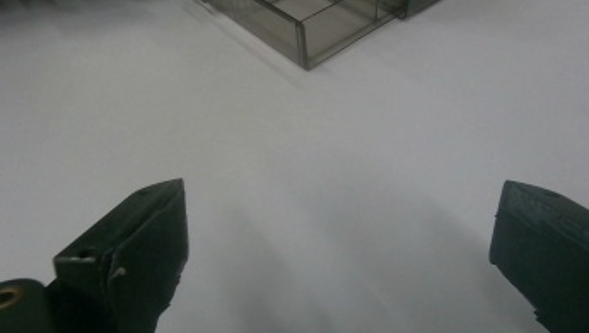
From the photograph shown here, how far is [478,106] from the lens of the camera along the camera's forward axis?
19.6cm

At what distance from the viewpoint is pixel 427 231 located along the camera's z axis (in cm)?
15.2

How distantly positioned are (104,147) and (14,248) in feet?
0.20

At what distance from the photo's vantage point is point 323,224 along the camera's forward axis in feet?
0.52

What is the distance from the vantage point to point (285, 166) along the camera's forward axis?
0.18 m

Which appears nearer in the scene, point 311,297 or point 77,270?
point 77,270

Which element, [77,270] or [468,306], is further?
[468,306]

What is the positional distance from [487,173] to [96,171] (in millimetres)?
189

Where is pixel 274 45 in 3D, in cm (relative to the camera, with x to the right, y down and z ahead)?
(-1.3, -7.7, 24.0)

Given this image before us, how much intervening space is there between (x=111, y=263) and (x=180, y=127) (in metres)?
0.15

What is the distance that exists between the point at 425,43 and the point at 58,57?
243mm

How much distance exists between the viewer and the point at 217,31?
0.26 m

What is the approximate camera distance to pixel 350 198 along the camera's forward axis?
0.542 ft

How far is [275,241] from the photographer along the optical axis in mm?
155

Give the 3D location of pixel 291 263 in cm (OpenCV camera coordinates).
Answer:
(-0.1, 3.9, 14.8)

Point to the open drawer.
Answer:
(299,26)

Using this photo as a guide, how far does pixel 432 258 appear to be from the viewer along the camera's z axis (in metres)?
0.14

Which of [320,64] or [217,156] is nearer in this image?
[217,156]
